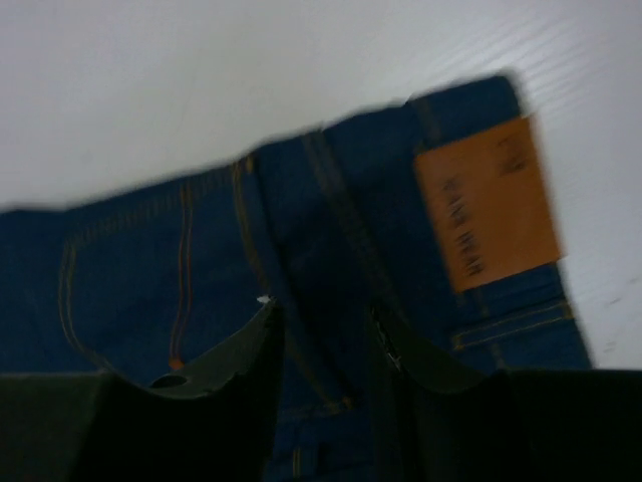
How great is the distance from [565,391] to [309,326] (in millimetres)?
146

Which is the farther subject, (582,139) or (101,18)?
(101,18)

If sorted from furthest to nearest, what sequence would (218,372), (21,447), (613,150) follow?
(613,150) > (218,372) > (21,447)

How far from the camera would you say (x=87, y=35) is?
0.242 m

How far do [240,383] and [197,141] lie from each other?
0.618 feet

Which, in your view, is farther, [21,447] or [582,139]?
[582,139]

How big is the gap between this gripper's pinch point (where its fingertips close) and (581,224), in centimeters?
14.1

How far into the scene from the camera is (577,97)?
0.604 ft

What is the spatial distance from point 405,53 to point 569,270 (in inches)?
5.38

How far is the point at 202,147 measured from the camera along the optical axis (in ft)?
0.768

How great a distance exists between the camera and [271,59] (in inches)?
8.53

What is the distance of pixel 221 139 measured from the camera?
0.757 ft

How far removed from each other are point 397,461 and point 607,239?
0.172 metres

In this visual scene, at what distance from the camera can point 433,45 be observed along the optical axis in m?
0.197

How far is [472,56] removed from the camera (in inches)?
7.65

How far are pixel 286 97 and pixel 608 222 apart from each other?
0.573 feet

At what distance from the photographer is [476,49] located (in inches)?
7.61

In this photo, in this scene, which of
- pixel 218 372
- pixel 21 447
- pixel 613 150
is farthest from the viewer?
pixel 613 150

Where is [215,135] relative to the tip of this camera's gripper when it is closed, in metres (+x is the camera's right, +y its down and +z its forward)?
(-0.058, -0.084, 0.083)

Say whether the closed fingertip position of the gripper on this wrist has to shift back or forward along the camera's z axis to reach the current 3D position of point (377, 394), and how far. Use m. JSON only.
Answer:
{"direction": "back", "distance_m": 0.036}

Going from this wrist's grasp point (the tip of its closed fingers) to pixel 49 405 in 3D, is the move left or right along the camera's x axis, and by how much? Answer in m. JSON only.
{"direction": "left", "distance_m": 0.021}

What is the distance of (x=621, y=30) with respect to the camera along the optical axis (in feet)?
0.577

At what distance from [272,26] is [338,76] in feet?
0.150

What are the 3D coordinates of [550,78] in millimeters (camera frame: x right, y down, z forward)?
(110, -76, 186)

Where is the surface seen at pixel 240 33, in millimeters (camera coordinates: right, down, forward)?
(-43, -113, 219)

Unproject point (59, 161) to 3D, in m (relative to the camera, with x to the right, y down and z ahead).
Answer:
(-0.168, -0.051, 0.259)
